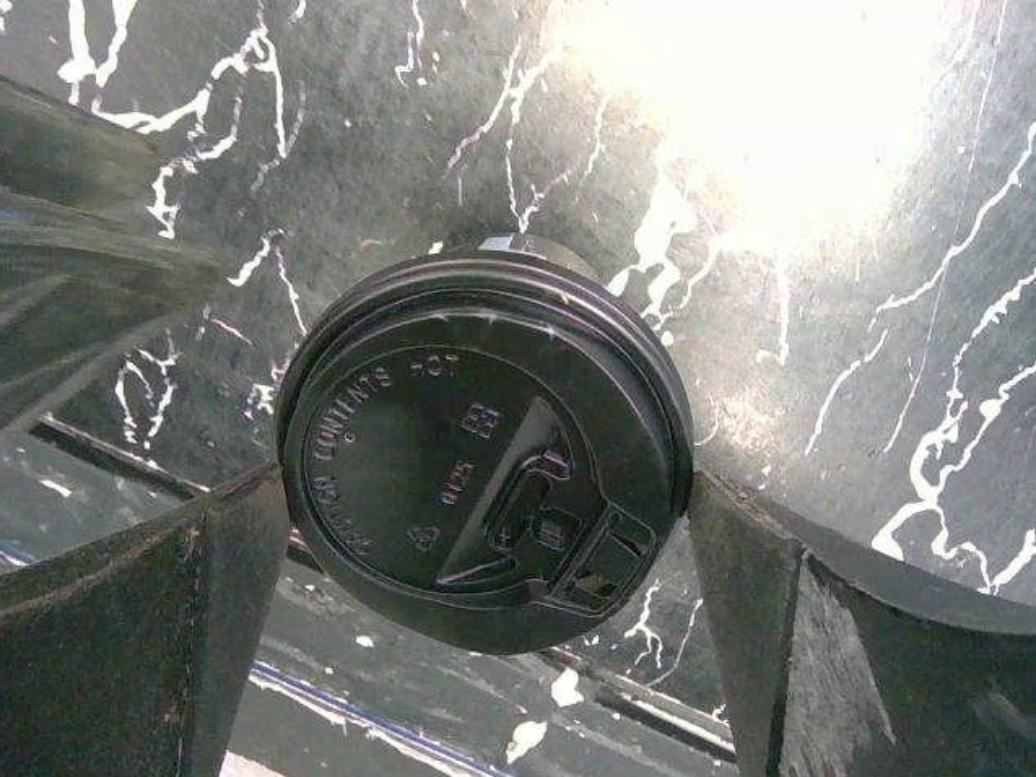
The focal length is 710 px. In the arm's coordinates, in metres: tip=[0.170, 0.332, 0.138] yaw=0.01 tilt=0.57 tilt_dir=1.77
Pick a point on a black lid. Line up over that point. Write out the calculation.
Black lid: pixel (485, 407)
Where the gripper would land: (486, 480)
Gap right in the image ≈ 0.002 m
Gap up in the image ≈ 0.020 m
Image right, in the arm's axes = (cos(yaw), sin(yaw)) = (cos(0.01), sin(0.01)) = (1.000, 0.010)
Image up, in the arm's axes = (-sin(yaw), cos(yaw)) = (-0.010, 1.000)
Move = gap right × image right + gap up × image up = 0.002 × (1.000, 0.010) + 0.020 × (-0.010, 1.000) = (0.002, 0.020) m
New position = tip + move = (0.170, 0.332) + (0.002, 0.020) = (0.172, 0.352) m
Distance to move = √(0.002² + 0.020²) = 0.02010 m
Lined up to begin with (within 0.02 m)? 0.02010 ≥ 0.02, so no
